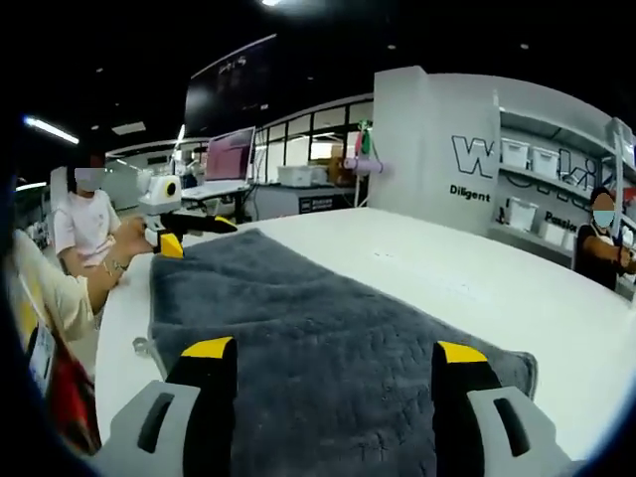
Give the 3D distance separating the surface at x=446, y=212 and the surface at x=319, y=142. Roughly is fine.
3.2 metres
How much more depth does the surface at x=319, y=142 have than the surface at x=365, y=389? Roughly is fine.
4.1 metres
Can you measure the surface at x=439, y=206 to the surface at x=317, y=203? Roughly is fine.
1.5 metres
